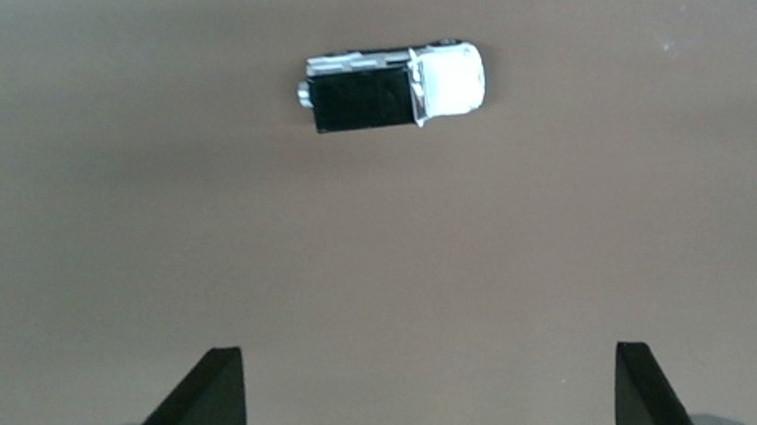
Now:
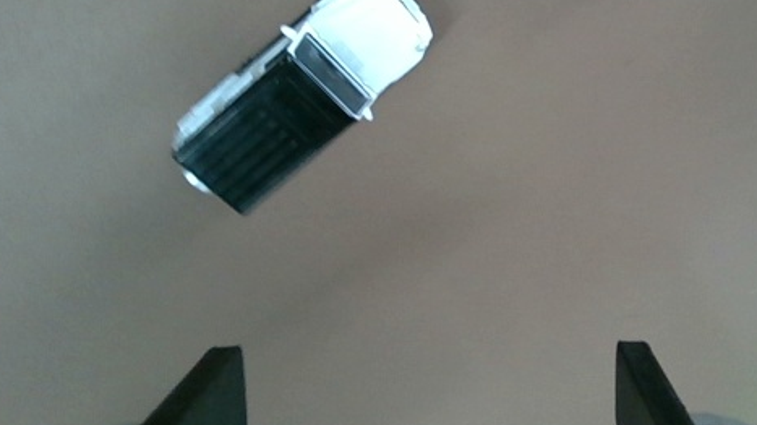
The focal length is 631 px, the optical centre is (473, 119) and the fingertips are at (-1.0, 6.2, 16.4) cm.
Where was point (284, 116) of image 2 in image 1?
[381, 96]
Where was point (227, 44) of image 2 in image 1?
[365, 34]
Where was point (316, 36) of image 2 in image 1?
[424, 65]
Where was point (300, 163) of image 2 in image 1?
[370, 125]
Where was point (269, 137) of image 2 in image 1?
[365, 101]
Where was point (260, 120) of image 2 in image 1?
[366, 89]
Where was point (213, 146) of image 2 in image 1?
[329, 86]
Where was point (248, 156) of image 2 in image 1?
[345, 103]
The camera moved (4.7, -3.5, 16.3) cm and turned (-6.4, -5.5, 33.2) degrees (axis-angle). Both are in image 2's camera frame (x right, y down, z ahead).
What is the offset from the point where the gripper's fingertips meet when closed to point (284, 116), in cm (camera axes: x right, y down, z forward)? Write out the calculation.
Same point in image 1: (381, 96)
Lens distortion: small
Without the rotation = (381, 96) rotated by (6.4, 5.5, -33.2) degrees = (421, 66)
Disparity in x = 421 - 284 = 137 px
Pixels from centre = 421 - 473 = -52 px
Depth = (focal length × move right - pixels from centre × move ahead) / disparity = (631 × 4.7 - (-52) × 16.3) / 137 = (2965.7 - (-847.6)) / 137 = 3813.3 / 137 = 27.8 cm
Right of the camera = (x - centre x) × depth / focal length = (284 - 473) × 27.8 / 631 = -8.3 cm
Down from the camera = (y - centre y) × depth / focal length = (116 - 119) × 27.8 / 631 = -0.1 cm
Offset = (right, down, depth) - fingertips = (-8.3, -0.1, 27.8) - (-1.0, 6.2, 16.4) = (-7.3, -6.3, 11.4) cm
Between the fingers? no
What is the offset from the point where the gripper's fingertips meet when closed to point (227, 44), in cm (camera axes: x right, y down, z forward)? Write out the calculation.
Same point in image 1: (365, 34)
Lens distortion: small
Without the rotation = (365, 34) rotated by (6.4, 5.5, -33.2) degrees = (373, 23)
Disparity in x = 373 - 227 = 146 px
Pixels from centre = 373 - 473 = -100 px
Depth = (focal length × move right - pixels from centre × move ahead) / disparity = (631 × 4.7 - (-100) × 16.3) / 146 = (2965.7 - (-1630)) / 146 = 4595.7 / 146 = 31.5 cm
Right of the camera = (x - centre x) × depth / focal length = (227 - 473) × 31.5 / 631 = -12.3 cm
Down from the camera = (y - centre y) × depth / focal length = (44 - 119) × 31.5 / 631 = -3.7 cm
Offset = (right, down, depth) - fingertips = (-12.3, -3.7, 31.5) - (-1.0, 6.2, 16.4) = (-11.3, -9.9, 15.1) cm
Between the fingers? no
